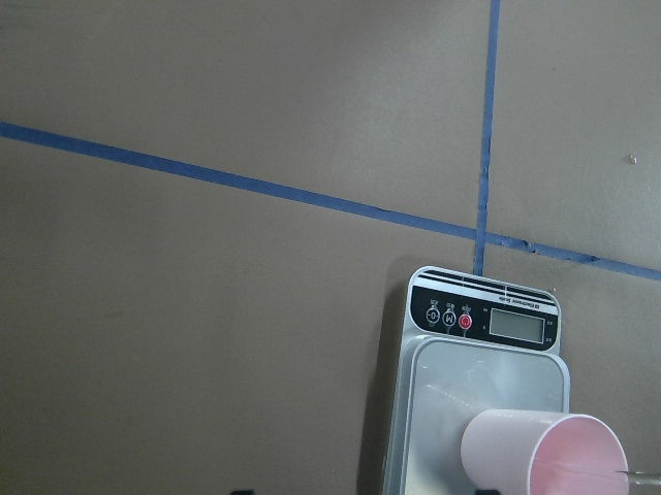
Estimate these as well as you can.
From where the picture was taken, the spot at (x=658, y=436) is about 46.0 cm away.
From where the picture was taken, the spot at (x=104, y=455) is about 30.5 cm away.
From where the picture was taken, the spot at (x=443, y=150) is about 42.1 cm away.
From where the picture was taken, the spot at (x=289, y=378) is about 35.0 cm away.
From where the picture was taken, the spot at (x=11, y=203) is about 30.6 cm away.
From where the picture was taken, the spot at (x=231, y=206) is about 35.3 cm away.
